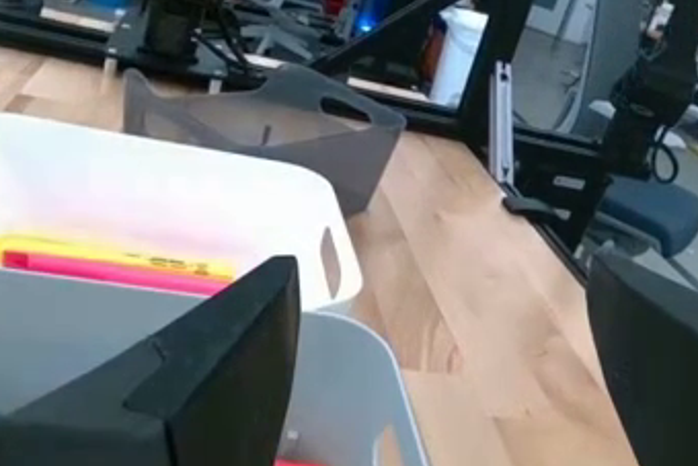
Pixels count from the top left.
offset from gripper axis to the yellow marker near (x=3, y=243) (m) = 0.223 to the left, then 0.104 down
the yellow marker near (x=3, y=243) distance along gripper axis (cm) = 23.1
